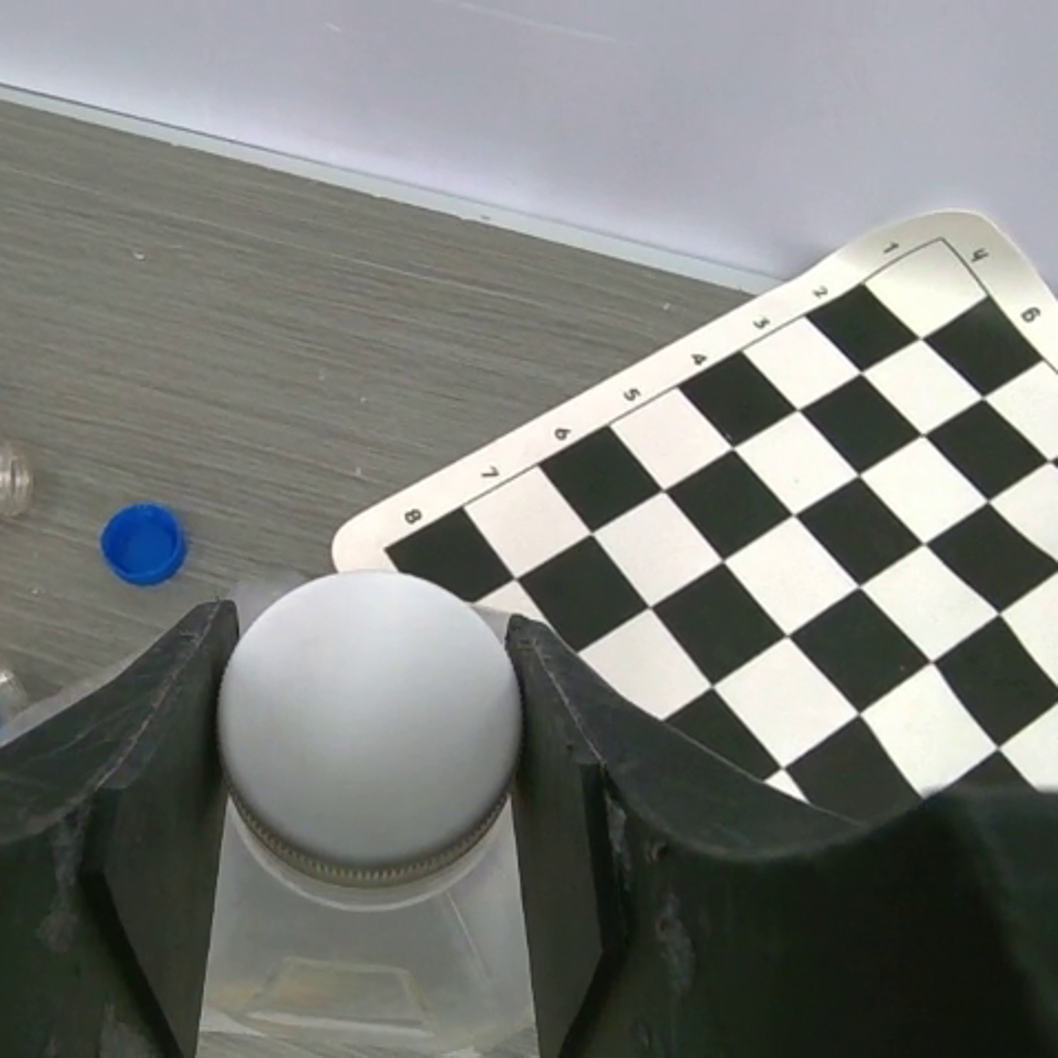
Input: depth check: moving the white cap located at (368, 704) to the blue cap located at (140, 543), does it go closer to the camera or farther from it?
Output: Farther.
Input: The blue cap located at (140, 543) is the destination. Which way should the white cap located at (368, 704) be pushed: left or right?
Output: Left.
Input: Is the width of the blue cap located at (140, 543) greater than 1.4 cm?
Output: Yep.
